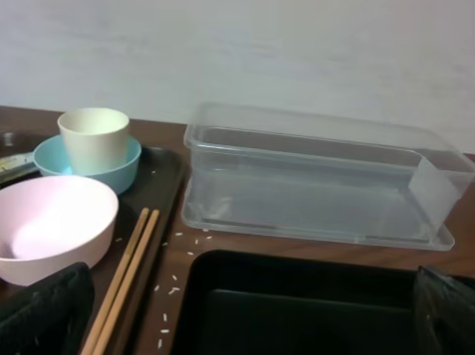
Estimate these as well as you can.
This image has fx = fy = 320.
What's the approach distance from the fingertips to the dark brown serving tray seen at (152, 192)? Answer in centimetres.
About 28.7cm.
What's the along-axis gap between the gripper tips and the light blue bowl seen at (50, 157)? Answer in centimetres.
Roughly 28.2cm ahead of the tips.
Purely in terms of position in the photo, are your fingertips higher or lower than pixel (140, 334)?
In the photo, the fingertips appear higher than pixel (140, 334).
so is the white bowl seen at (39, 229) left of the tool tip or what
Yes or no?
yes
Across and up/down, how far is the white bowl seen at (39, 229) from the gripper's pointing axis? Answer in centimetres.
The in-plane displacement from the gripper axis to the white bowl seen at (39, 229) amounts to 20.6cm left and 10.9cm down.
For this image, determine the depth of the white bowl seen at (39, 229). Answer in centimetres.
It's 31.5cm away.
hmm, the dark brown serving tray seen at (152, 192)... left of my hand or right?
That's left.
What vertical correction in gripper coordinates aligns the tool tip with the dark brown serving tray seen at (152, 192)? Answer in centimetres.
You'd move 11.8cm down.
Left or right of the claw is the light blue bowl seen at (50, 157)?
Going by the photo, left.
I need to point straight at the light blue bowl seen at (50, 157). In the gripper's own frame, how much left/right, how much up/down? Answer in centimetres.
It's 23.7cm left and 6.9cm down in the gripper's frame.
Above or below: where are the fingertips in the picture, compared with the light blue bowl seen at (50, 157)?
In the picture, the fingertips are below the light blue bowl seen at (50, 157).
